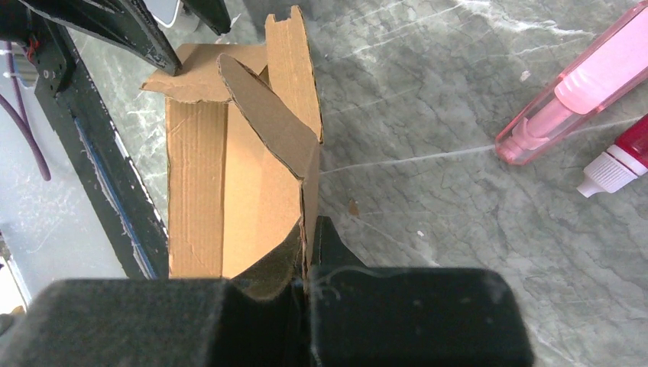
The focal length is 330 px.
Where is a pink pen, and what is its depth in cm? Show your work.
Location: (608, 70)
Edge pixels: (565, 69), (601, 109)
Apparent span = √((601 - 565)² + (109 - 69)²) = 54 px
Actual span ≈ 2.4 cm
Depth = focal length · actual span / apparent span = 330 · 2.4 / 54 = 14.7 cm
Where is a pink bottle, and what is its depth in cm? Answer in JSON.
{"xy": [620, 164], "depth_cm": 14.6}
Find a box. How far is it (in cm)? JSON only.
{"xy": [212, 143], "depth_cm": 20.0}
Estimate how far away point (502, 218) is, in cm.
18.9
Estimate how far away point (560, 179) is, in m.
0.172
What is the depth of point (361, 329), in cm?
3.0
